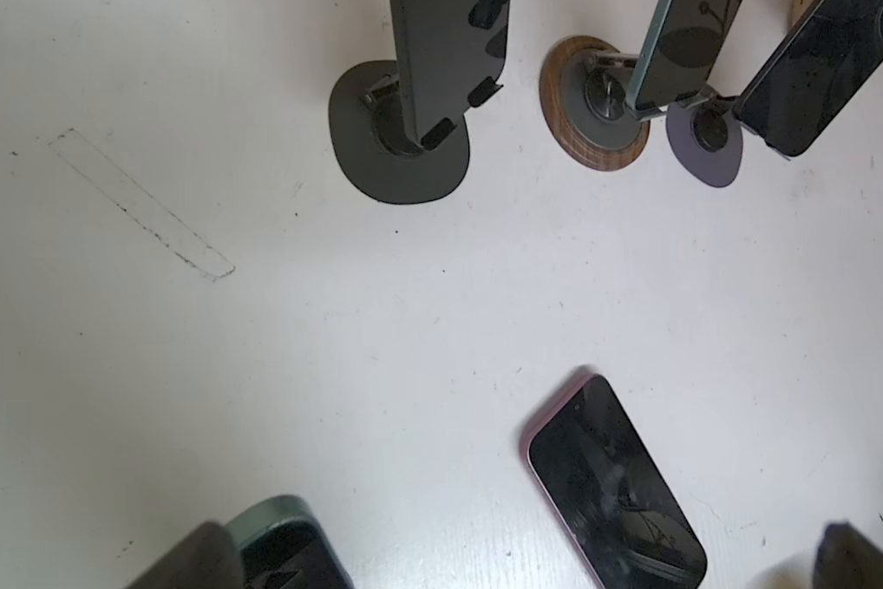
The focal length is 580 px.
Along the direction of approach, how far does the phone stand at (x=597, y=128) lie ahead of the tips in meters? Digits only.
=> 0.316
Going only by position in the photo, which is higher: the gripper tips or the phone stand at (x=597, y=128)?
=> the phone stand at (x=597, y=128)
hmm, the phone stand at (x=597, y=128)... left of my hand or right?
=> right
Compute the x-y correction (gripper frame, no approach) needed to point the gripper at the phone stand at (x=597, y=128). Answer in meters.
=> 0.047 right; 0.034 down
